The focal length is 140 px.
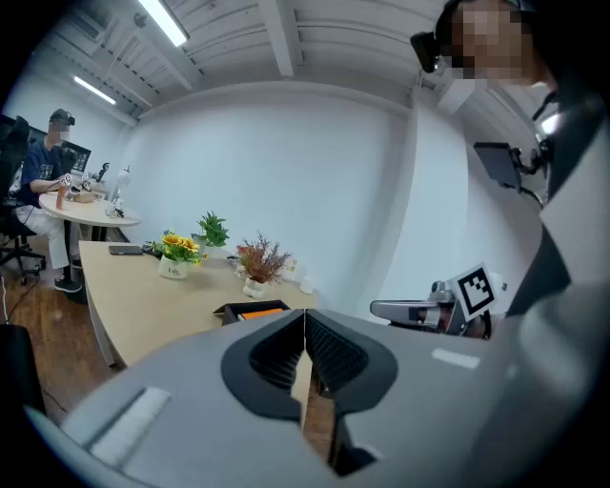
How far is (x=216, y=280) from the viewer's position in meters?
0.632

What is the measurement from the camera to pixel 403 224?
0.831m

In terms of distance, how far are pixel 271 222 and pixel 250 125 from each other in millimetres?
1135

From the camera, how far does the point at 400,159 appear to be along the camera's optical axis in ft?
3.589

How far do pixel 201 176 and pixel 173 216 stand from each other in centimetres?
54.9

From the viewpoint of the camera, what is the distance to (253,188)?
3.868 ft

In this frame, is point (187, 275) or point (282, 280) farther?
point (282, 280)

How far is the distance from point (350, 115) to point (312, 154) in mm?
649

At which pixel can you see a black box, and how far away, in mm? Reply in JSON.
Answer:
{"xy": [251, 310], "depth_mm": 396}

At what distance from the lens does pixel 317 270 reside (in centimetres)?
110.0

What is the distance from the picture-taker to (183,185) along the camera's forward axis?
1.280m

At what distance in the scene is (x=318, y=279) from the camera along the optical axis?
1.094 m

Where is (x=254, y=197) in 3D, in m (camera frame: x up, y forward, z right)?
(0.384, 1.172, -0.431)

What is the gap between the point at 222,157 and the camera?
1241 millimetres

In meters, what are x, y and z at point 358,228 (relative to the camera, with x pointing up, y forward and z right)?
(0.111, 1.097, 0.428)

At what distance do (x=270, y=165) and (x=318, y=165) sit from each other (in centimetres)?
43.2

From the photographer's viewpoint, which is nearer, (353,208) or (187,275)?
(187,275)
